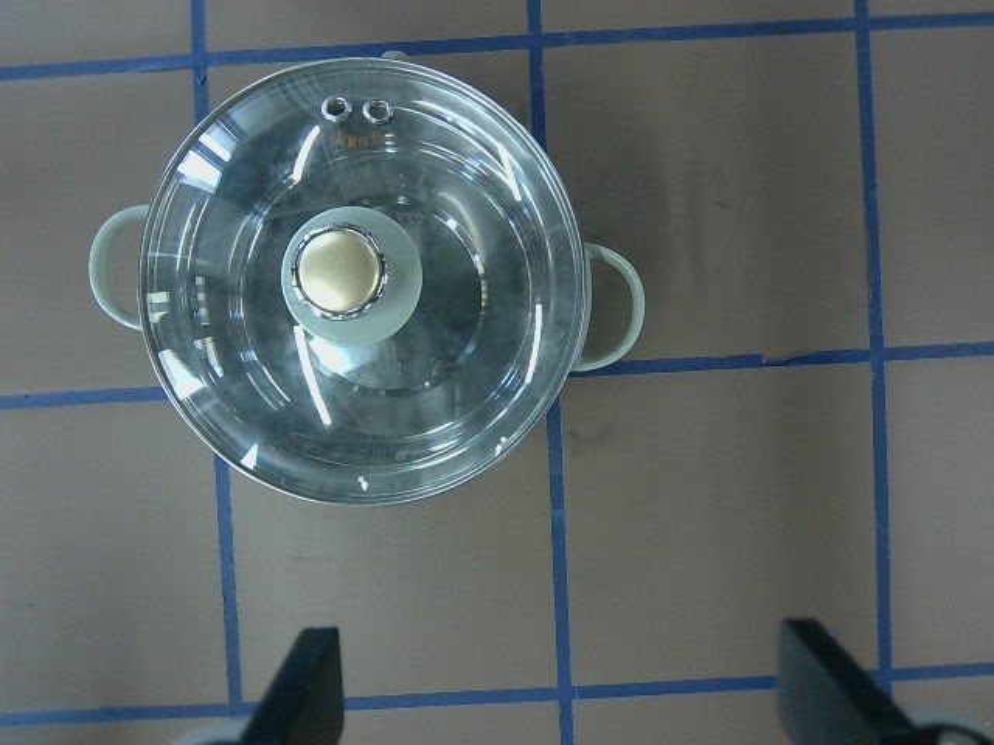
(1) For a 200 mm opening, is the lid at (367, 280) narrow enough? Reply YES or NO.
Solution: NO.
